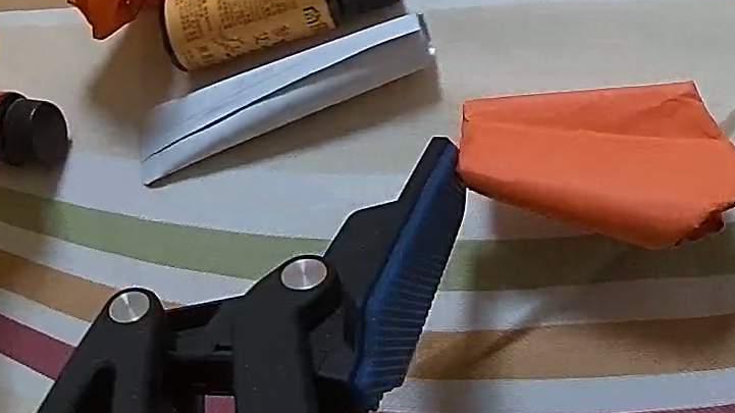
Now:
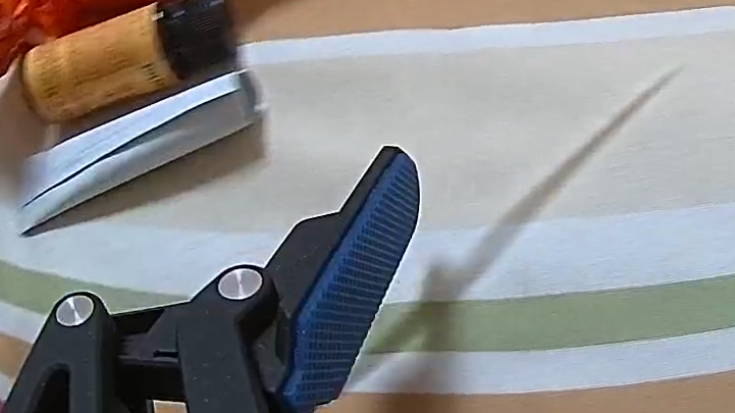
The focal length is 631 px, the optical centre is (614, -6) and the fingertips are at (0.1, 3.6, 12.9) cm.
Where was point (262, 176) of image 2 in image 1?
[436, 118]
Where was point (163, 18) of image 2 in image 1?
out of view
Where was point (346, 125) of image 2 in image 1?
[521, 69]
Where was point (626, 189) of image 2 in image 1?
out of view
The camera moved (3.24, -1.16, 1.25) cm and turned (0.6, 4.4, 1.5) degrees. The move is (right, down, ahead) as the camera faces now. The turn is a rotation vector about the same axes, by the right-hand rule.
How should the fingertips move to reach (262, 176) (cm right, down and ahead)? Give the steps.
Same point in image 1: (436, 118)
Lens distortion: too large to triangulate
Estimated depth ~ 13.2 cm
Right of the camera ~ -8.6 cm
Down from the camera ~ 4.4 cm
From the fingertips = (right, down, depth) - fingertips = (-8.6, 4.4, 13.2) - (0.1, 3.6, 12.9) = (-8.7, 0.8, 0.3) cm
Would closing now pinch that exact spot? no
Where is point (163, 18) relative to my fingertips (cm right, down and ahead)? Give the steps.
Same point in image 1: out of view, so can't triangulate
Estimated depth ~ 13.8 cm
Right of the camera ~ -12.1 cm
Down from the camera ~ 0.6 cm
From the fingertips = (right, down, depth) - fingertips = (-12.1, 0.6, 13.8) - (0.1, 3.6, 12.9) = (-12.2, -3.0, 0.9) cm
Would closing now pinch that exact spot? no
